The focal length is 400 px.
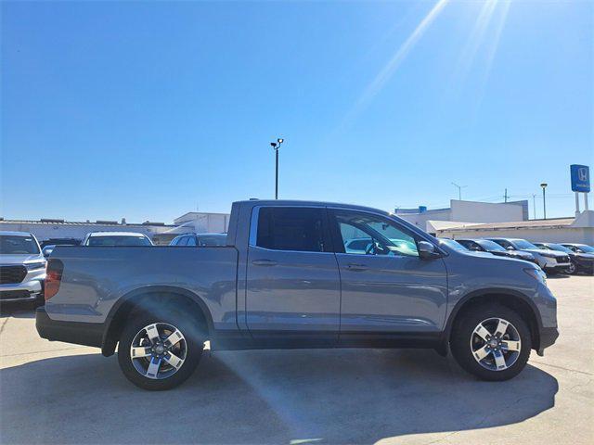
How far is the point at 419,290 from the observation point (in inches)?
168

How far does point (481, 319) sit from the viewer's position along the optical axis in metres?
4.37

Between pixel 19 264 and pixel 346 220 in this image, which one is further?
pixel 19 264

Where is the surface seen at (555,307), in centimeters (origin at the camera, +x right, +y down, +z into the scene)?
(291, 95, 454)

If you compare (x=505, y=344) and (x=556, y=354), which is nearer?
(x=505, y=344)

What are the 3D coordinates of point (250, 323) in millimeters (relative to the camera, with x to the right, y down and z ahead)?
(-476, 1024, 4105)

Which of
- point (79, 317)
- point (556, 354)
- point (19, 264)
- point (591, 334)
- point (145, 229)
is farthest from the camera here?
point (145, 229)

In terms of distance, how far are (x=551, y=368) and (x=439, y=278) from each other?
207cm

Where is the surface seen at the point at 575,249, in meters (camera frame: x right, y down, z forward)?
(14.56, 1.43, 21.08)

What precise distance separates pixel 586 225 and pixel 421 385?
30.3 metres

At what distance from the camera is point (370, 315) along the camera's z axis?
13.8ft

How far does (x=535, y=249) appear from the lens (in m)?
18.5

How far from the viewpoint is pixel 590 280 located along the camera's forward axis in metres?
16.0

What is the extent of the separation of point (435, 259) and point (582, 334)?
4.17m

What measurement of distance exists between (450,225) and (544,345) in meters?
44.8

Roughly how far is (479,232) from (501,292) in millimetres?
36514

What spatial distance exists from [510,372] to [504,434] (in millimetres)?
1288

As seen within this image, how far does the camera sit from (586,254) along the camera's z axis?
63.9 feet

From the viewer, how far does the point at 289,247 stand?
429 centimetres

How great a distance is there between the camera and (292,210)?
14.7ft

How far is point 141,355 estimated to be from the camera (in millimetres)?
4059

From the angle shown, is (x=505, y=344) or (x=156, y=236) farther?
(x=156, y=236)

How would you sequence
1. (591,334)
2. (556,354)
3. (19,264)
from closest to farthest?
(556,354)
(591,334)
(19,264)
